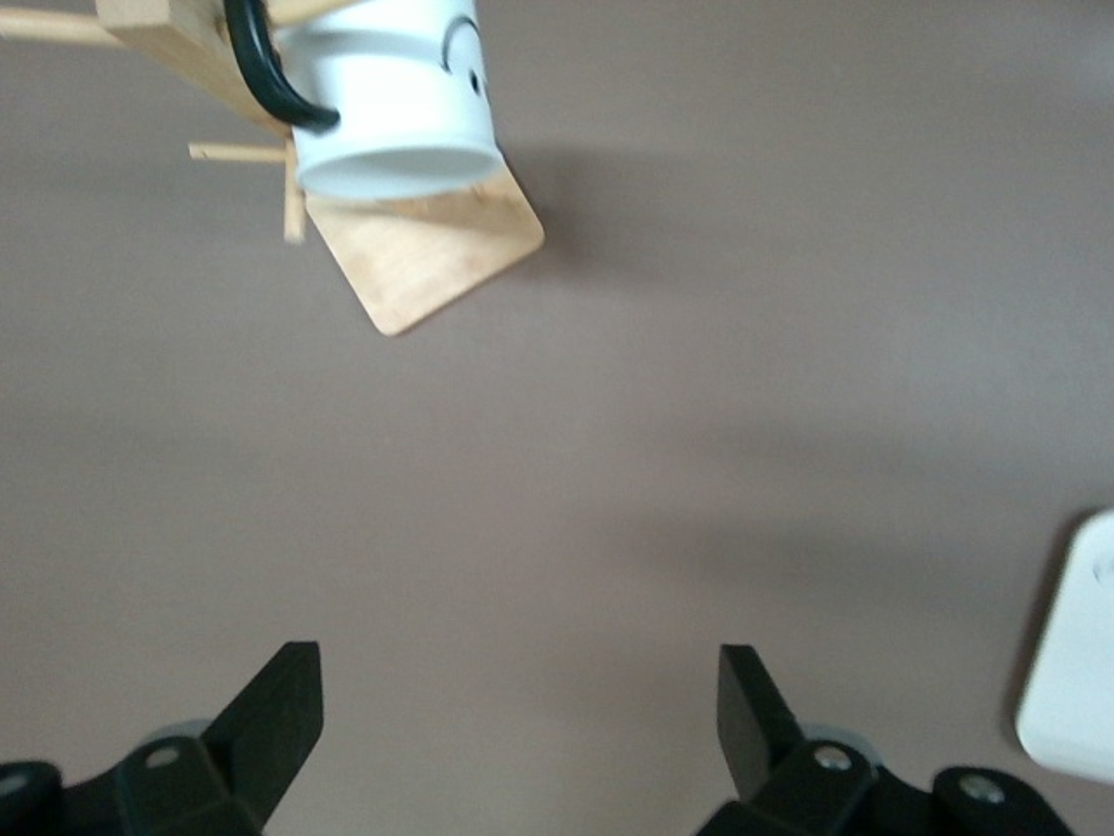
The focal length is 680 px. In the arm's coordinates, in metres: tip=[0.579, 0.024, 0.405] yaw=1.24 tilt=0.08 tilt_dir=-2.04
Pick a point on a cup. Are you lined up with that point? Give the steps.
Cup: at (392, 94)
Going straight down, the gripper lands at: (588, 461)
Gap right in the image ≈ -0.064 m
Gap up in the image ≈ 0.186 m
Image right, in the arm's axes = (cos(yaw), sin(yaw)) = (cos(1.24), sin(1.24)) = (0.325, 0.946)
Image up, in the arm's axes = (-sin(yaw), cos(yaw)) = (-0.946, 0.325)
Move = gap right * image right + gap up * image up = -0.064 * (0.325, 0.946) + 0.186 * (-0.946, 0.325) = (-0.197, 0.000) m
Target = tip + move = (0.579, 0.024) + (-0.197, 0.000) = (0.382, 0.024) m
Length of the move = sqrt((-0.197)^2 + 0.000^2) = 0.197 m
Lined up (within 0.02 m)? 0.197 >= 0.02, so no
